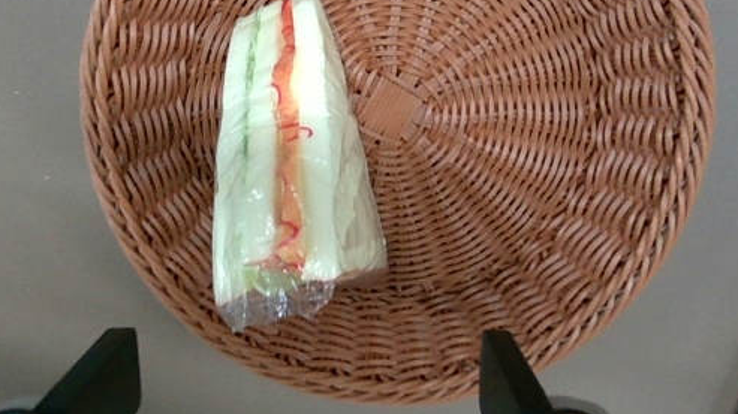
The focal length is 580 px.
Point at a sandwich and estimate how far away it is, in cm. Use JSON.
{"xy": [286, 168], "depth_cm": 22.5}
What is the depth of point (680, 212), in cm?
27.0
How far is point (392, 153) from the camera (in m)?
0.310
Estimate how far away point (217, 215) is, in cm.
22.3
